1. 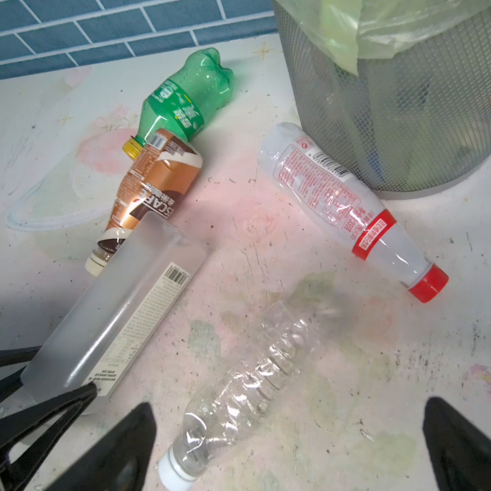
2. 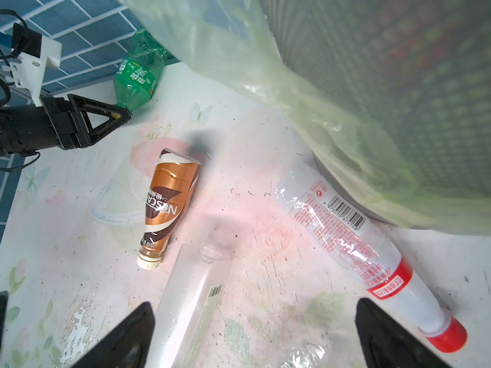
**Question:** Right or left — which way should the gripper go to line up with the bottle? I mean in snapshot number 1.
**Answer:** right

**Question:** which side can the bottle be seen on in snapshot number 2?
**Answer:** left

